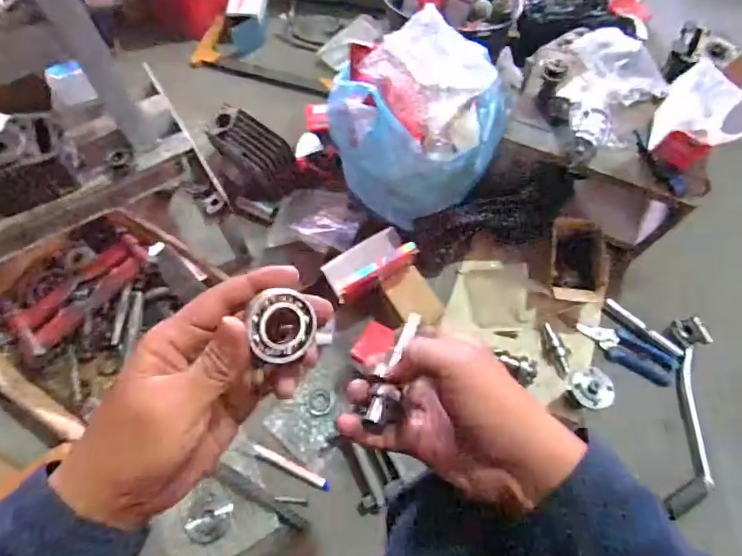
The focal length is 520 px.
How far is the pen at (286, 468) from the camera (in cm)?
69.6
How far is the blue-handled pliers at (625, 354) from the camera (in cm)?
78.7
